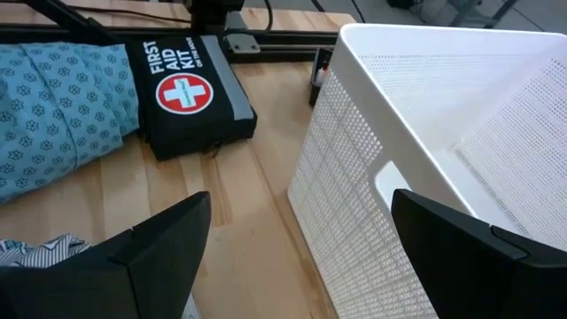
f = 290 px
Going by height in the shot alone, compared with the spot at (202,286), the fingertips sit higher.
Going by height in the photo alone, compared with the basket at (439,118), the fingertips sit lower.
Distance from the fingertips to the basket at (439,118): 35.9 cm.
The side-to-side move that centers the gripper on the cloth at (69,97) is 20.9 cm to the left.
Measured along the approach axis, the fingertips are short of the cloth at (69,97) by 17.3 cm.
